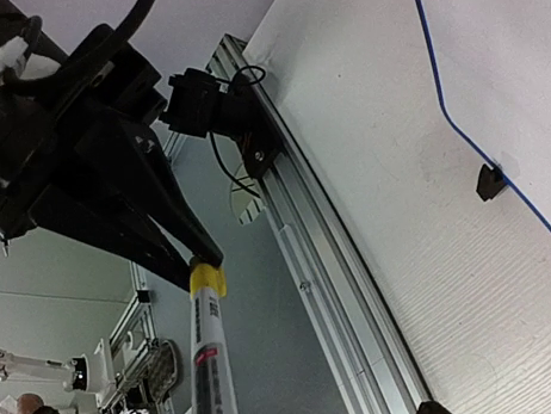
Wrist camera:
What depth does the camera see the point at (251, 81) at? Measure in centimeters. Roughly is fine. 63 centimeters from the camera.
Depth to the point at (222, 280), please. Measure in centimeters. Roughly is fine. The depth is 17 centimeters.
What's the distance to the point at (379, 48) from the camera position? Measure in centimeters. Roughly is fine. Maybe 45 centimeters.
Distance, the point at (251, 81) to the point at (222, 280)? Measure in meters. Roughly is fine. Roughly 0.52 meters in a straight line.
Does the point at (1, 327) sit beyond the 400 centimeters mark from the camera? no
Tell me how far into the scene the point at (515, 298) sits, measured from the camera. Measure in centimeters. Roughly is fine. Roughly 29 centimeters from the viewpoint.
